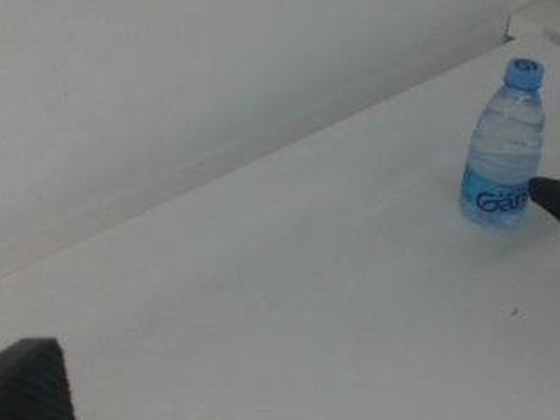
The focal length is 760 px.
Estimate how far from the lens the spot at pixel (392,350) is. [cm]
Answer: 59.1 cm
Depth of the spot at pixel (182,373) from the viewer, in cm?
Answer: 58.2 cm
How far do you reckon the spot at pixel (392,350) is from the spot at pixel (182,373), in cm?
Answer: 16.1 cm
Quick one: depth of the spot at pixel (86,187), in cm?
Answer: 72.6 cm
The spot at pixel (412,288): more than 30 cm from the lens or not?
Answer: yes
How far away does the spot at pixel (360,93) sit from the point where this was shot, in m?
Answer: 0.927 m
